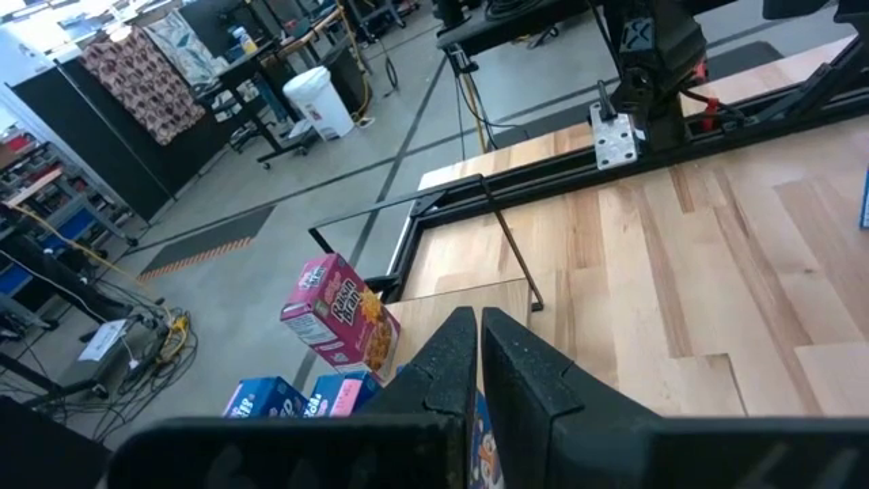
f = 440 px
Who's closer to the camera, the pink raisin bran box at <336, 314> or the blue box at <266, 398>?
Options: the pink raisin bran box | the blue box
the blue box
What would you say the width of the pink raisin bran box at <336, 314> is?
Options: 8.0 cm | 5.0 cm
8.0 cm
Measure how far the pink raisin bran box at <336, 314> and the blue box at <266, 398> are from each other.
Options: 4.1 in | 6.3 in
4.1 in
